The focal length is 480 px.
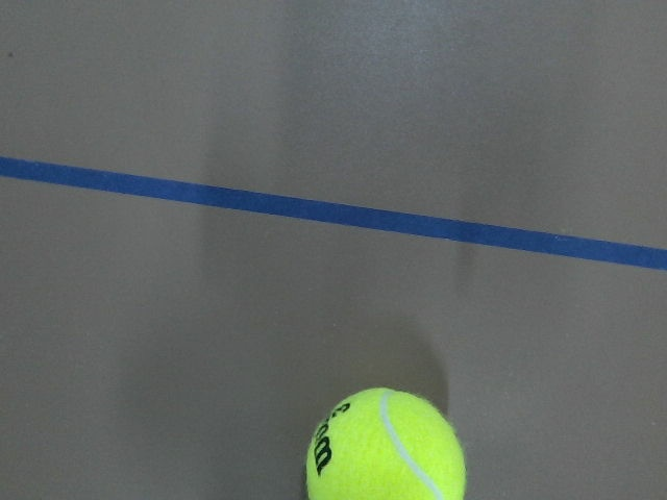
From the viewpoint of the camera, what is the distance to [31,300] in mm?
245

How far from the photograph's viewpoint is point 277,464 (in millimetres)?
246

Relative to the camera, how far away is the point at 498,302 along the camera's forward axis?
23.8cm

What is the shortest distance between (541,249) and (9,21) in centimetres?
28.7

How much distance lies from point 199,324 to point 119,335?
4.2 cm

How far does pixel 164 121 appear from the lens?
23.7 centimetres

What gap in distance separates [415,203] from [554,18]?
0.361ft

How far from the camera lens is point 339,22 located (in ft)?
0.762

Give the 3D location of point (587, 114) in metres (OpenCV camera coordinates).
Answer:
(0.122, -0.065, 0.231)

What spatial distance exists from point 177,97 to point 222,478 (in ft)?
0.638

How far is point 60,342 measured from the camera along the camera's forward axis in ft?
0.807

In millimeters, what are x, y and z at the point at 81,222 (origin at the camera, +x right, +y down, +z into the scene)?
(-127, -13, 242)

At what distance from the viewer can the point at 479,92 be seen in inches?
9.14

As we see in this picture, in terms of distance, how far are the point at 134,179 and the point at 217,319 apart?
8.1cm

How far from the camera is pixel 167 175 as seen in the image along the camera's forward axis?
0.239m

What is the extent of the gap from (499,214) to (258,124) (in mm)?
126

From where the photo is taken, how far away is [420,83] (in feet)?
0.764

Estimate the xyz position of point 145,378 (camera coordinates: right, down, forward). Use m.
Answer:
(-0.096, 0.067, 0.246)
